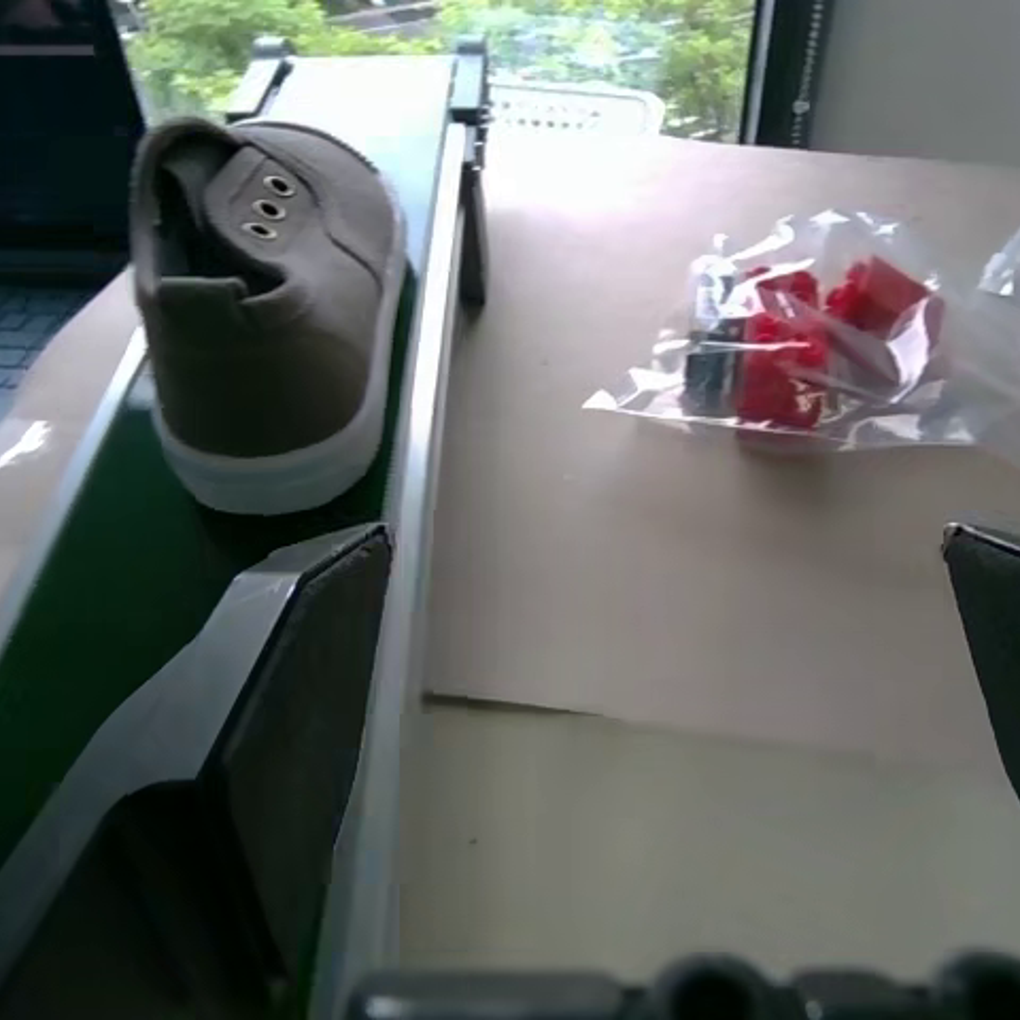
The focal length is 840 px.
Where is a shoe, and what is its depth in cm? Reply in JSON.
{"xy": [266, 298], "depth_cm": 18.2}
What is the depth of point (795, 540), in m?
0.290
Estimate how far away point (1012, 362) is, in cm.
32.1
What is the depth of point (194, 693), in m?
0.065
